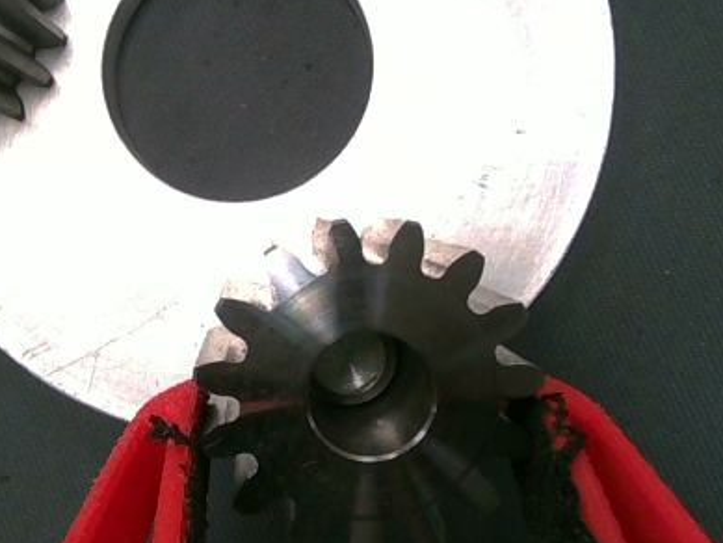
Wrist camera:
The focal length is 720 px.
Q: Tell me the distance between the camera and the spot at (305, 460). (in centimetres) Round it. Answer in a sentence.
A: The spot at (305, 460) sits 8 centimetres from the camera.
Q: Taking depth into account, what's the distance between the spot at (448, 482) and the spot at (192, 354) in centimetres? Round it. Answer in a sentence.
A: The spot at (448, 482) and the spot at (192, 354) are 6 centimetres apart.
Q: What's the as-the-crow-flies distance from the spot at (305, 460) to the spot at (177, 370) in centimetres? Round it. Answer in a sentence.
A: A string stretched from the spot at (305, 460) to the spot at (177, 370) would measure 6 centimetres.
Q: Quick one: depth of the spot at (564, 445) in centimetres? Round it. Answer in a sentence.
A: The spot at (564, 445) appears at a camera distance of 8 centimetres.
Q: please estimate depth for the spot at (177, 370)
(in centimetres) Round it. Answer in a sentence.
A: The spot at (177, 370) is at a depth of 13 centimetres.
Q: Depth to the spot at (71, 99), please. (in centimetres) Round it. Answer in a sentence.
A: The estimated depth of the spot at (71, 99) from the camera is 13 centimetres.
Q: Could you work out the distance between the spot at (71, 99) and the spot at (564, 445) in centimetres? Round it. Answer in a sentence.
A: The spot at (564, 445) lies at a distance from the spot at (71, 99) of about 10 centimetres.
